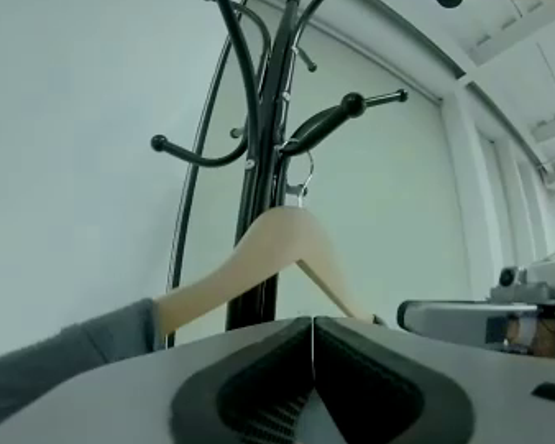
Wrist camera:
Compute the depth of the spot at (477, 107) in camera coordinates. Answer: Estimated at 1.593 m.
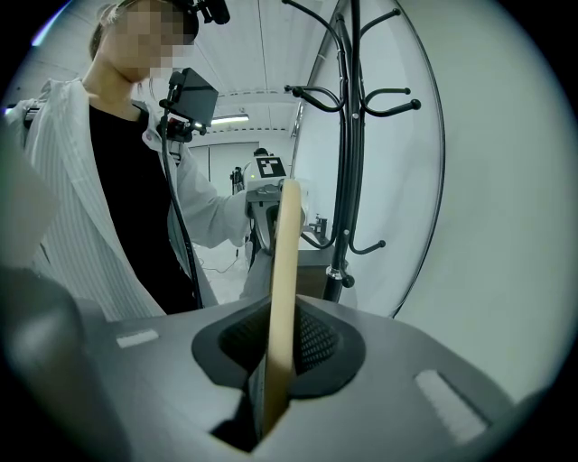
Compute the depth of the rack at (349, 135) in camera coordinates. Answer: Estimated at 0.241 m.
